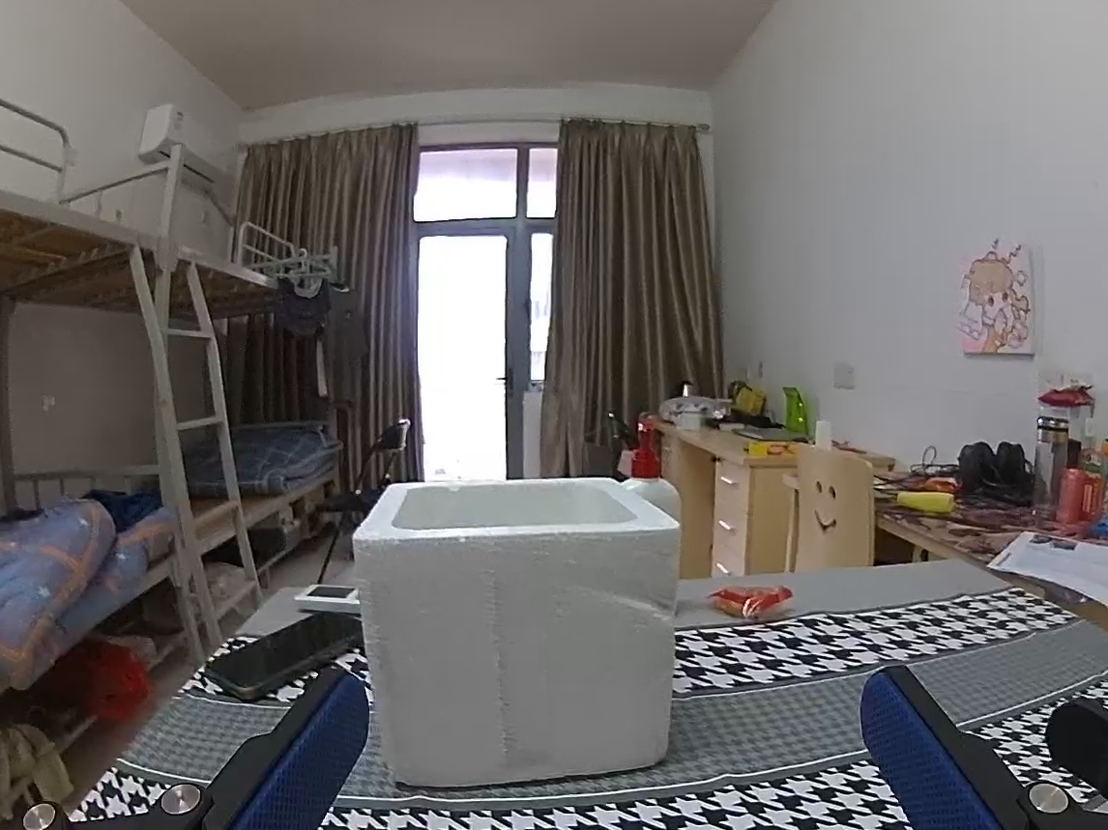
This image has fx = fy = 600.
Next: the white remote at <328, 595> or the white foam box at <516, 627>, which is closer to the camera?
white foam box
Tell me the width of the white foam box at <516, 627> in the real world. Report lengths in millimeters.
174
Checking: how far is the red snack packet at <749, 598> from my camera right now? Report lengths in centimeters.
60.2
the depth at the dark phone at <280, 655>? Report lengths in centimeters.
46.1
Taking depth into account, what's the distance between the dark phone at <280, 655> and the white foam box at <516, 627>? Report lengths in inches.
11.6
